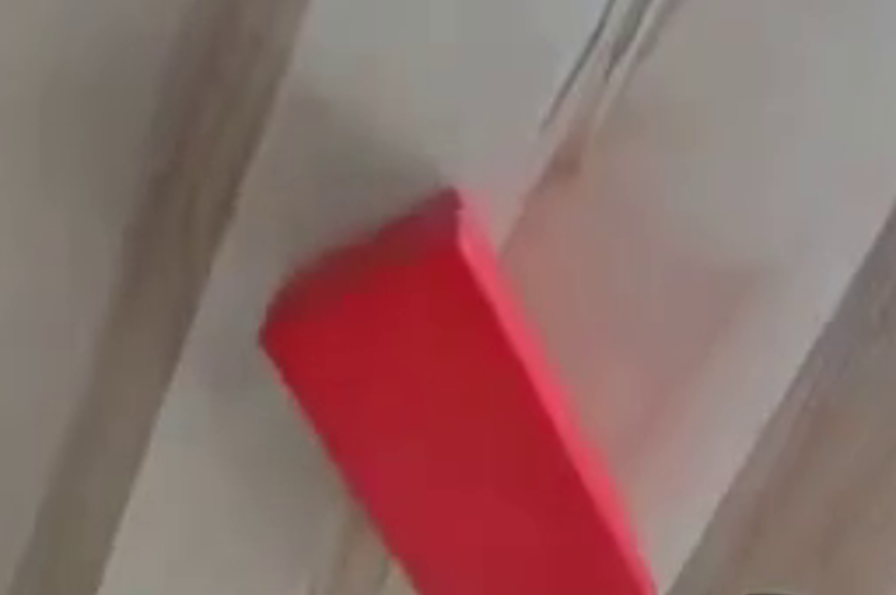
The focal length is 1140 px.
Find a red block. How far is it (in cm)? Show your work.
Pixel: (456, 484)
Edges: (355, 499), (561, 394)
Span in pixels = √((561 - 355)² + (499 - 394)²) = 231 px
True span ≈ 3.0 cm
Distance = focal length · true span / span in pixels = 1140 · 3.0 / 231 = 14.8 cm
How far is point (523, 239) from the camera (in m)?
0.167
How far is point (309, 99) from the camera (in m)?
0.159
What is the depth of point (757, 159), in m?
0.163
